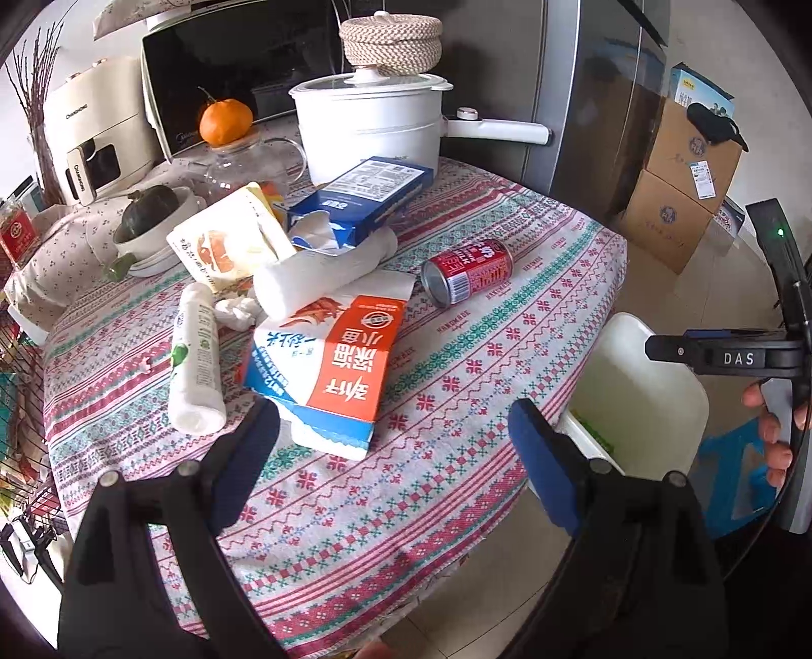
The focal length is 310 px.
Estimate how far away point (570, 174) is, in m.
0.543
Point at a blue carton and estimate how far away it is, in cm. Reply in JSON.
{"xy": [368, 193], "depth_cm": 29.7}
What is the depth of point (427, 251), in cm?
36.9
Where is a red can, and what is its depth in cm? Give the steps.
Location: (458, 273)
Endpoints: (457, 248), (477, 292)
Apparent span = √((477 - 457)² + (292 - 248)²) = 48 px
Real span ≈ 4.6 cm
Depth = focal length · real span / apparent span = 310 · 4.6 / 48 = 29.7 cm
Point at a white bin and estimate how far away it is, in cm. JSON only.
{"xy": [647, 408], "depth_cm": 37.2}
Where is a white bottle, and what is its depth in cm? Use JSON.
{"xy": [196, 390], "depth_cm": 20.3}
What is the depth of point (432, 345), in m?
0.285
